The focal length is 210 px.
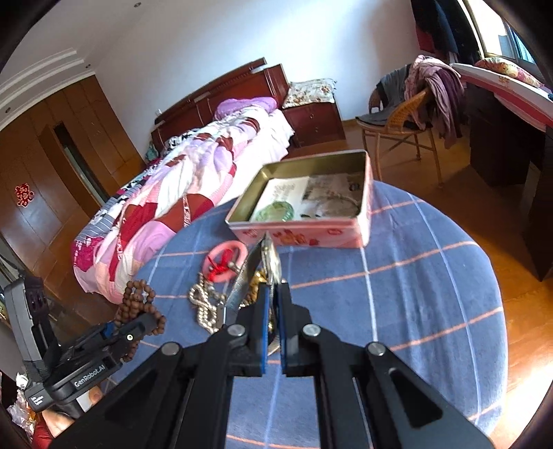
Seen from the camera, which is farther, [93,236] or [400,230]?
[93,236]

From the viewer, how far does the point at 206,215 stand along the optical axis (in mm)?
428

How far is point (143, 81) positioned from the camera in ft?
6.682

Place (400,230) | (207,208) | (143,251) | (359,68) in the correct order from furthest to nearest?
(359,68)
(207,208)
(143,251)
(400,230)

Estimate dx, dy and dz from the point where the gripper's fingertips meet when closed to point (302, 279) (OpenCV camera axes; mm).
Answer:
(37, 15, 113)

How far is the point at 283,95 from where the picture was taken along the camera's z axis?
179.2 cm

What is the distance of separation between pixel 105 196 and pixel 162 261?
10.327 ft

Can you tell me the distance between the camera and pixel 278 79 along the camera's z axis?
5.641ft

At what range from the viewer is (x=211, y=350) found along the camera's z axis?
0.214 feet

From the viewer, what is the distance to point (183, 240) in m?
0.399

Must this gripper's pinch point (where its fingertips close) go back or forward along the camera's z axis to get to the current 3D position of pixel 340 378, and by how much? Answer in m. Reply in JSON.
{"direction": "back", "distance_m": 0.079}

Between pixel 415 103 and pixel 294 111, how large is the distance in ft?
4.539

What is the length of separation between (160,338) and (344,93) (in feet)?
8.200

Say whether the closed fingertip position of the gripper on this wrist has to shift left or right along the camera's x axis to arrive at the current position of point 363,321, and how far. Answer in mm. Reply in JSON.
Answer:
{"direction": "right", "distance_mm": 88}

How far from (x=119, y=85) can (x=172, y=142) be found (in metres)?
1.850

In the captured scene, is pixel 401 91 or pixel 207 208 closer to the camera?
pixel 207 208

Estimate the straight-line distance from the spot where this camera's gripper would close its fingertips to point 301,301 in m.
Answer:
0.106

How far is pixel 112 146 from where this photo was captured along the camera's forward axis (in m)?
2.508

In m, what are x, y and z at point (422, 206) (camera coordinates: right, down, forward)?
(0.203, -0.038, 0.226)

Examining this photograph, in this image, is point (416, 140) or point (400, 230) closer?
point (400, 230)

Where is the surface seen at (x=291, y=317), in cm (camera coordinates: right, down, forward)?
(0.9, 3.5, 8.5)

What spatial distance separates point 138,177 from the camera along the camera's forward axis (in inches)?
75.21

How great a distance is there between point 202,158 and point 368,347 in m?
1.011

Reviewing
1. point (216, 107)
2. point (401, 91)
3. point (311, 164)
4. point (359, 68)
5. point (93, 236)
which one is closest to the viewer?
point (311, 164)

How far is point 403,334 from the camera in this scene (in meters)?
0.147

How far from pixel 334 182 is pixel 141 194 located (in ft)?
3.213

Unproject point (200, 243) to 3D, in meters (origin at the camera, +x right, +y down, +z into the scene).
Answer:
(-0.128, 0.015, 0.374)
